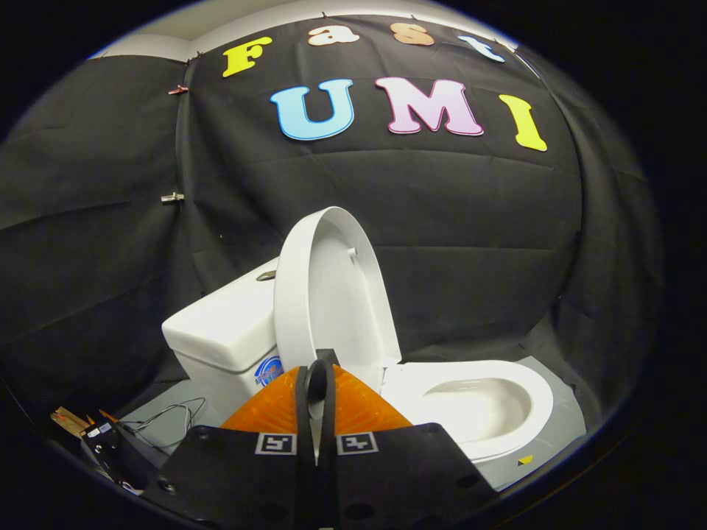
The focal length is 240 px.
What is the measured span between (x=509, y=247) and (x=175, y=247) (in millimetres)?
1266

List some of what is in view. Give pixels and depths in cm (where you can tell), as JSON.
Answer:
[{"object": "tank", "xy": [223, 335], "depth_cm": 15.7}, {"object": "grey floor mat", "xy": [566, 419]}]

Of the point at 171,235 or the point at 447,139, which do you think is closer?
the point at 447,139

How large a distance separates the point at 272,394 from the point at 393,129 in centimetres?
83.4

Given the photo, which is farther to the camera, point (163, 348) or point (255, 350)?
point (163, 348)

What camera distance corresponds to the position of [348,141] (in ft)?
2.267

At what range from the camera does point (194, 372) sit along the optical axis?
177 millimetres

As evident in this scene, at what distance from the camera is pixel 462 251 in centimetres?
76.0

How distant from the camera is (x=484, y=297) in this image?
2.633 ft

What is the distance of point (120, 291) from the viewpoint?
569 mm

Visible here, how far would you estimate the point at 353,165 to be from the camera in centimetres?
71.2

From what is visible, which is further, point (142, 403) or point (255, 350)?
point (142, 403)

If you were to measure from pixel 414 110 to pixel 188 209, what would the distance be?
947 mm

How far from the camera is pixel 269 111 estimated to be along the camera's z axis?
2.219 ft

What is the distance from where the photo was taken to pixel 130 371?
0.582 m

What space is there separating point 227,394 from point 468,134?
961mm

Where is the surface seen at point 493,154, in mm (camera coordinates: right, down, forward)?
(503, -438, 648)

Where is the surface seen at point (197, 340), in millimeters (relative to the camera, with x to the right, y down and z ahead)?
(-124, 70, 156)
